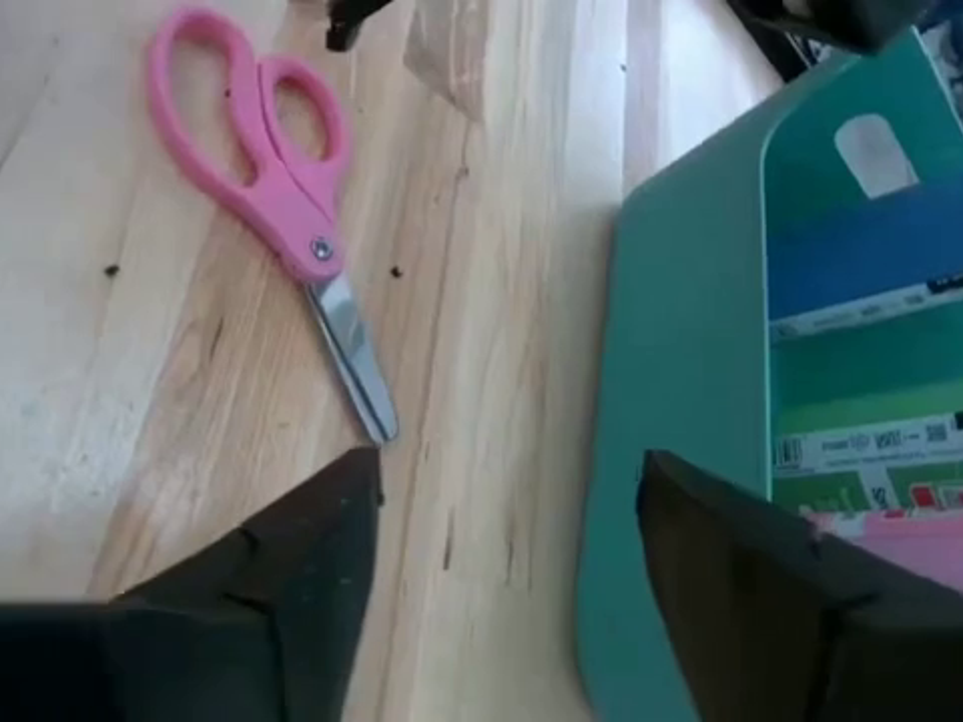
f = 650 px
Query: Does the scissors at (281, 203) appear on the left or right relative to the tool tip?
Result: Left
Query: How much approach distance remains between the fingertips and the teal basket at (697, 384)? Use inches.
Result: Approximately 4 in
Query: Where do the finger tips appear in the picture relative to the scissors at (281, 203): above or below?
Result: Below
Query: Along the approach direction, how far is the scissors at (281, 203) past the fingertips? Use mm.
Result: Approximately 84 mm
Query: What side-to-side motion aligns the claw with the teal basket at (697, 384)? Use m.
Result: Right: 0.07 m
